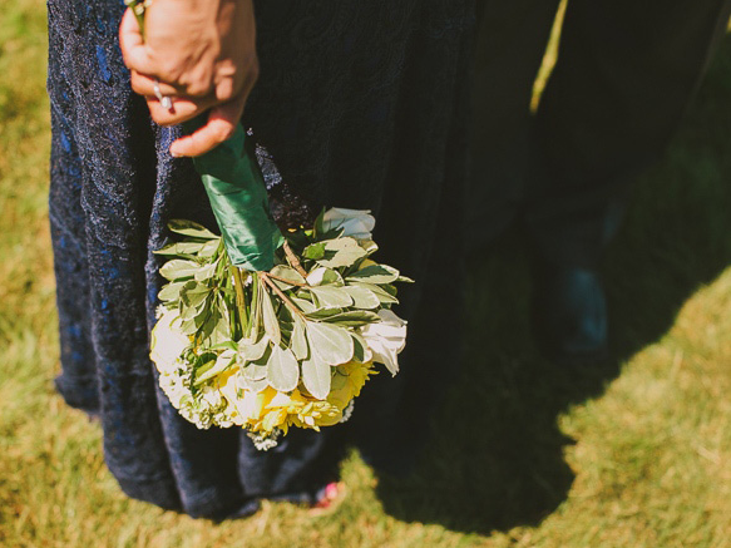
How much distance separates the camera from the green satin ribbon wrap located at 238,201? (Unit: centimeters) Use a full sentence.

Along the camera's viewing axis, the green satin ribbon wrap located at 238,201 is 66.2cm out.

For a 20cm opening, is the person's shoe located at 571,315 narrow enough? (Y/N)

Y

Depth estimate for the person's shoe located at 571,315, please. (Unit: centimeters) Use a full sentence.

The person's shoe located at 571,315 appears at a camera distance of 126.1cm.

